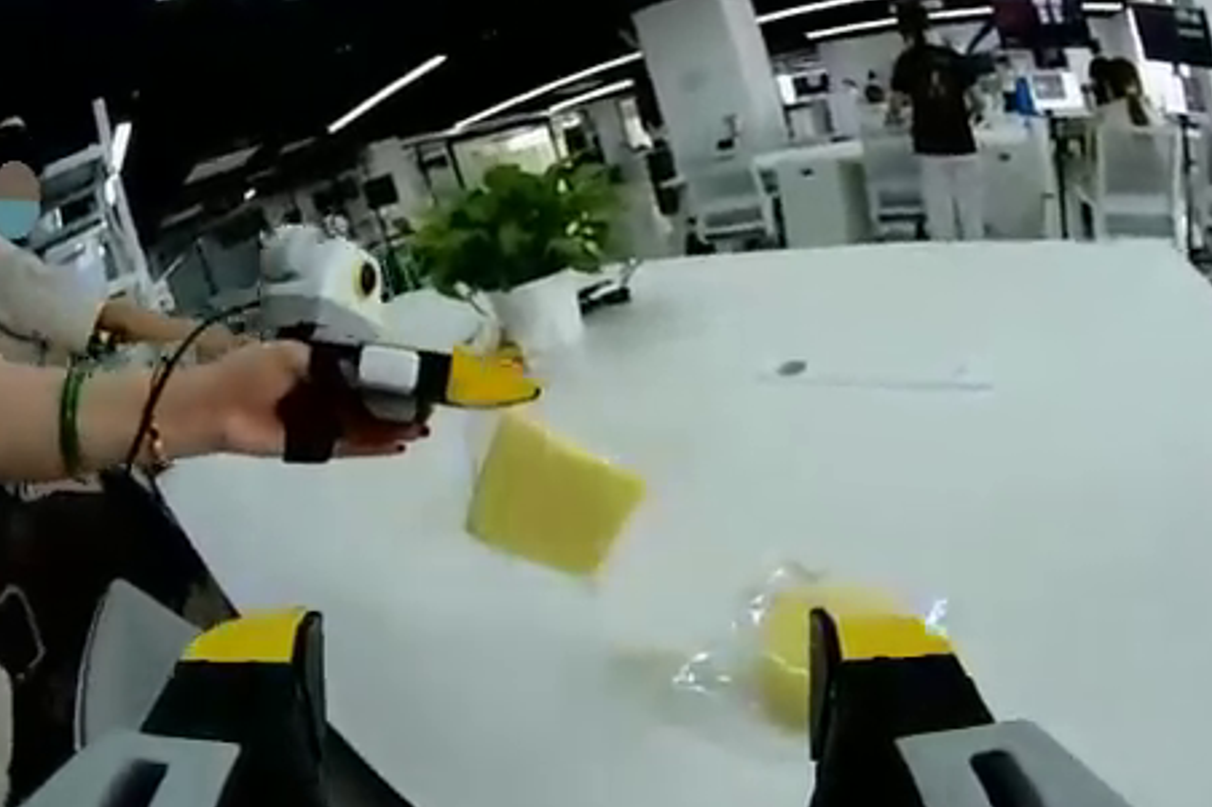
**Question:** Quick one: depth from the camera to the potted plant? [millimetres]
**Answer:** 852 millimeters

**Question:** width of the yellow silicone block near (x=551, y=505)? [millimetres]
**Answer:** 83 millimeters

